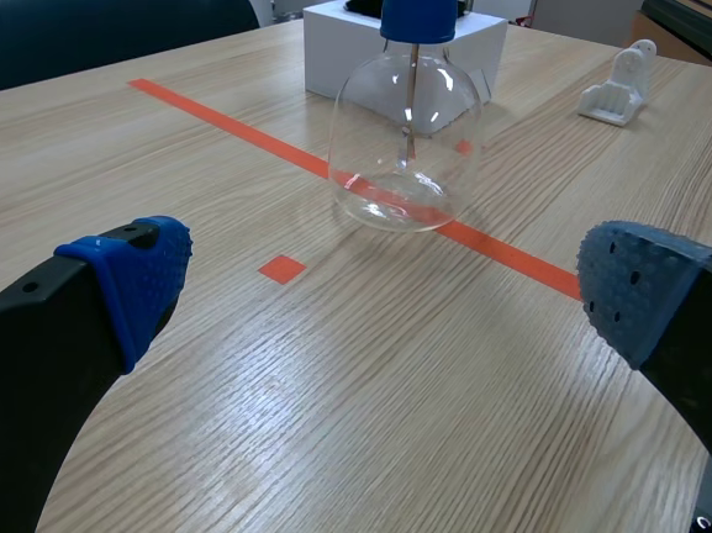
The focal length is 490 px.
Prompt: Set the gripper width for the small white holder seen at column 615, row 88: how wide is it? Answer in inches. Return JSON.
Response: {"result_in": 1.7}

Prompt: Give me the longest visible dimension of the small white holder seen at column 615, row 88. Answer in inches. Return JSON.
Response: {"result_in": 3.2}

